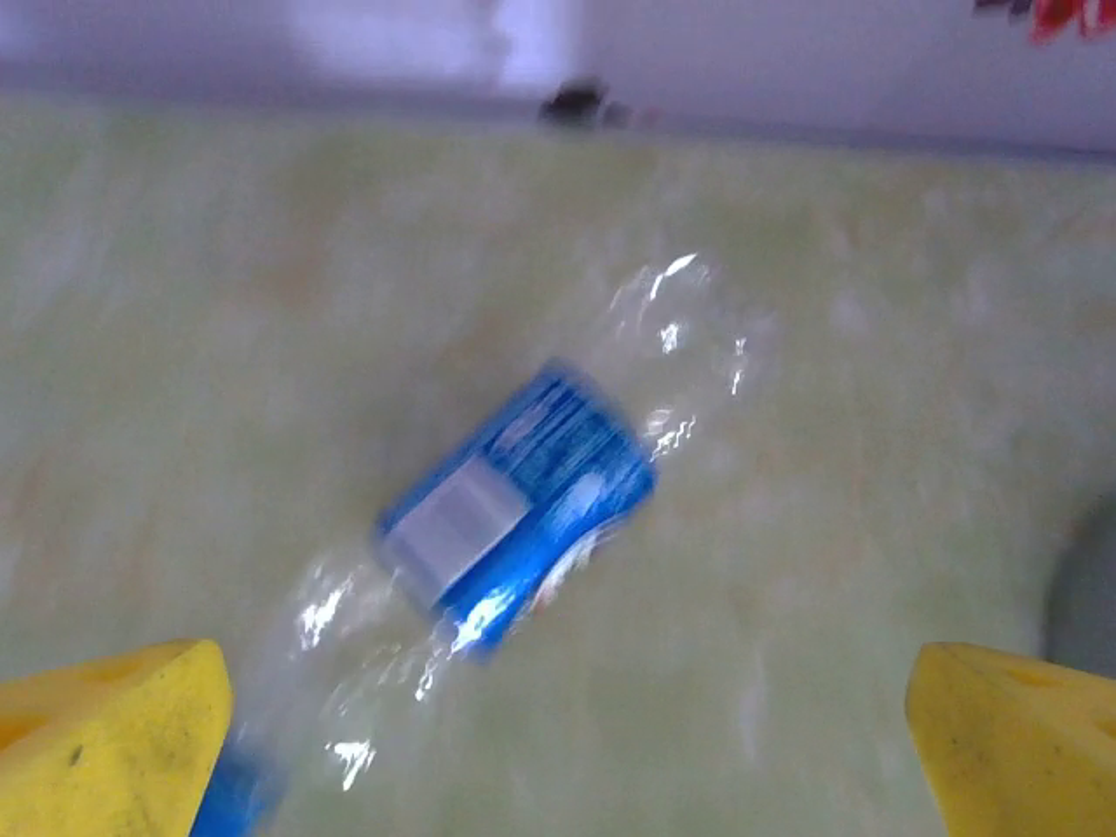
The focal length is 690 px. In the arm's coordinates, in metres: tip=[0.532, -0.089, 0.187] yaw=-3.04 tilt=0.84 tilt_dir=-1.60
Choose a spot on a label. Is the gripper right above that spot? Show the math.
Label: at (482, 541)
Where the gripper would land: (502, 638)
Error right in the image ≈ -0.010 m
Error up in the image ≈ 0.028 m
Image right, in the arm's axes = (cos(yaw), sin(yaw)) = (cos(-3.04), sin(-3.04)) = (-0.995, -0.101)
Image up, in the arm's axes = (-sin(yaw), cos(yaw)) = (0.101, -0.995)
Move = error right × image right + error up × image up = -0.010 × (-0.995, -0.101) + 0.028 × (0.101, -0.995) = (0.013, -0.027) m
New position = tip + move = (0.532, -0.089) + (0.013, -0.027) = (0.545, -0.116) m
Length of the move = √(0.013² + (-0.027)²) = 0.030 m
Lined up (within 0.02 m)? 0.030 ≥ 0.02, so no
